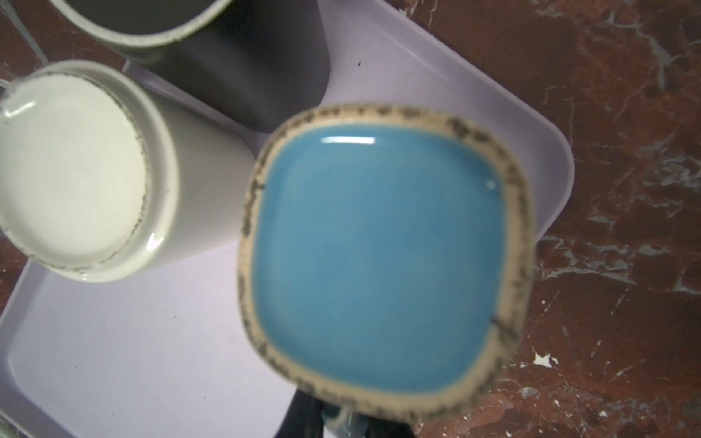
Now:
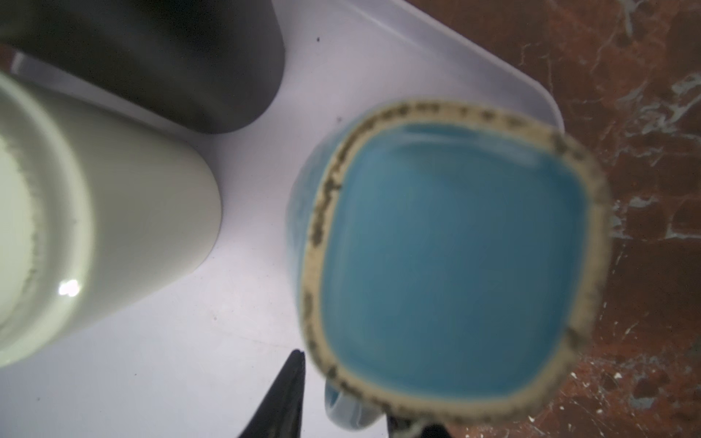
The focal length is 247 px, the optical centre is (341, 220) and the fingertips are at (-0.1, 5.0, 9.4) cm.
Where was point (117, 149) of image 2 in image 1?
[197, 141]
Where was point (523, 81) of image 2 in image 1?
[534, 117]
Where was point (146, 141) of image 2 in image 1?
[214, 135]
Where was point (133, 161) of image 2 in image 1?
[206, 150]
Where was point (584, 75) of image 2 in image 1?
[607, 120]
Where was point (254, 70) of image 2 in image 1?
[303, 89]
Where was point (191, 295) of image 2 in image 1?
[224, 262]
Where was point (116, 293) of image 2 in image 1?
[179, 247]
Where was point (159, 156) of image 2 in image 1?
[222, 148]
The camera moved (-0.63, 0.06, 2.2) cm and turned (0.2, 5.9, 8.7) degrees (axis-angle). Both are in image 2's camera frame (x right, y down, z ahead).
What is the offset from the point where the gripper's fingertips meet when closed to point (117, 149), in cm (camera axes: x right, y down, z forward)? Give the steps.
Match in image 1: (197, 141)
Lens distortion: small
Without the rotation = (197, 141) rotated by (-0.2, -5.9, -8.7) degrees = (150, 163)
Disparity in x = 150 − 117 = 33 px
Pixels from centre = 150 − 341 = -191 px
Depth = (focal length × move right − pixels from centre × move ahead) ÷ disparity = (247 × (-0.63) − (-191) × 2.2) ÷ 33 = (-155.61 − (-420.2)) ÷ 33 = 264.59 ÷ 33 = 8.0 cm
Right of the camera = (x − centre x) × depth ÷ focal length = (117 − 341) × 8.0 ÷ 247 = -7.3 cm
Down from the camera = (y − centre y) × depth ÷ focal length = (149 − 220) × 8.0 ÷ 247 = -2.3 cm
Offset = (right, down, depth) − fingertips = (-7.3, -2.3, 8.0) − (-0.1, 5.0, 9.4) = (-7.2, -7.3, -1.4) cm
If I closed now, would that point be between the fingertips? no
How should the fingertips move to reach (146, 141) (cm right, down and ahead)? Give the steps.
Match in image 1: (214, 135)
Lens distortion: small
Without the rotation = (214, 135) rotated by (-0.2, -5.9, -8.7) degrees = (168, 154)
Disparity in x = 168 − 146 = 22 px
Pixels from centre = 168 − 341 = -173 px
Depth = (focal length × move right − pixels from centre × move ahead) ÷ disparity = (247 × (-0.63) − (-173) × 2.2) ÷ 22 = (-155.61 − (-380.6)) ÷ 22 = 224.99 ÷ 22 = 10.2 cm
Right of the camera ≈ -8.1 cm
Down from the camera ≈ -3.1 cm
Offset = (right, down, depth) − fingertips = (-8.1, -3.1, 10.2) − (-0.1, 5.0, 9.4) = (-8.0, -8.1, 0.8) cm
If I closed now, would that point be between the fingertips? no
